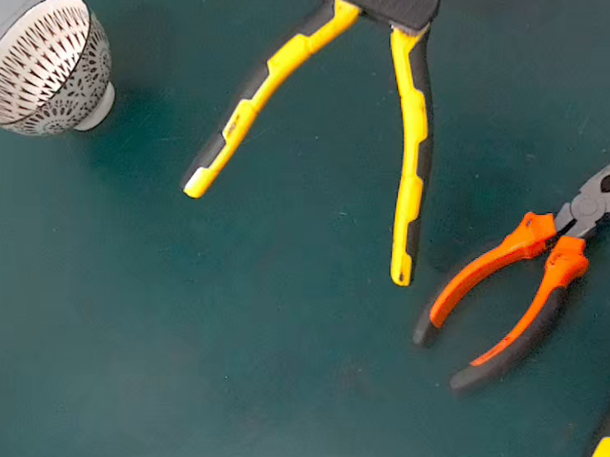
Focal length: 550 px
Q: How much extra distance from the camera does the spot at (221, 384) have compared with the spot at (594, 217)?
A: about 7 cm
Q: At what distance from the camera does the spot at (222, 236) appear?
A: about 38 cm
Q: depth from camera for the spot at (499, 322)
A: about 28 cm
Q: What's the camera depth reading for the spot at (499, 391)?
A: about 26 cm
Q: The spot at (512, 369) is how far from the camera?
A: about 26 cm
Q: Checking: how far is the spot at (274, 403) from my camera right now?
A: about 31 cm
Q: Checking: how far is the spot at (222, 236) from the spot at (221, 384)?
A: about 10 cm
